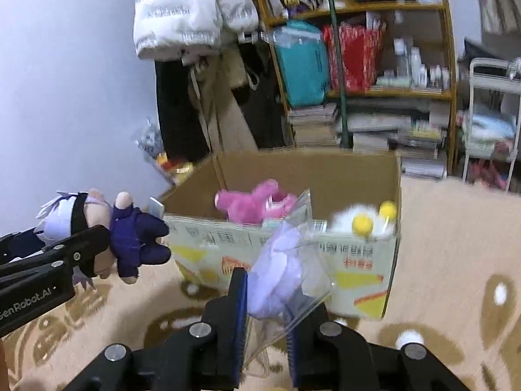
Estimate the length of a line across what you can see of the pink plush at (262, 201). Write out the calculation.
True size ≈ 9.8 cm
Edge pixels: (221, 211), (294, 194)
Size in the image = sqrt((294 - 221)^2 + (211 - 194)^2) = 75 px
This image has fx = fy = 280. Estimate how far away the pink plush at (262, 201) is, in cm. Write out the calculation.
Distance = focal length * true size / size in the image = 280 * 9.8 / 75 = 36.6 cm
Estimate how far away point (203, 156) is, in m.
1.170
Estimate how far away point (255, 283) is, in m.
0.103
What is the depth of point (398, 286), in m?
0.272
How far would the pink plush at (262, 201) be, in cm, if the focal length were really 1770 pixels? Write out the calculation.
Distance = focal length * true size / size in the image = 1770 * 9.8 / 75 = 231.3 cm
